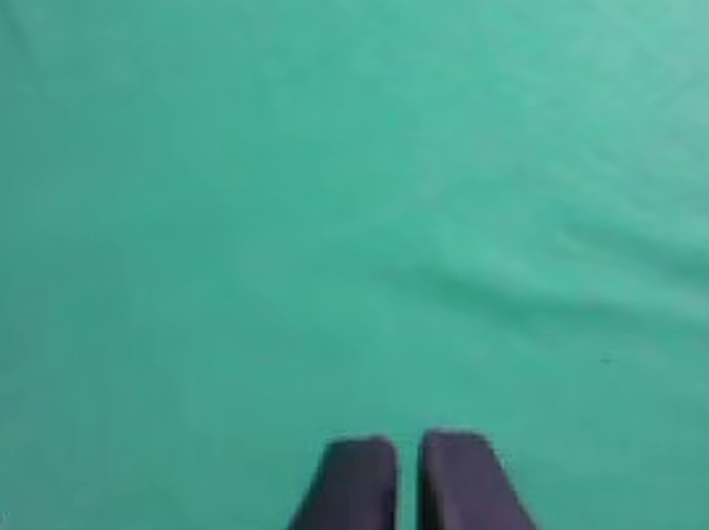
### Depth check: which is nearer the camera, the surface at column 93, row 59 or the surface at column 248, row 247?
That would be the surface at column 248, row 247.

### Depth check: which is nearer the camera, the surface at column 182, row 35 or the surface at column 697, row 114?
That would be the surface at column 697, row 114.

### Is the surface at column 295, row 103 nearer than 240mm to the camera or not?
No

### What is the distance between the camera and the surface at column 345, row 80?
That's 539mm.

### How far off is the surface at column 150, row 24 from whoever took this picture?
Maybe 583mm.

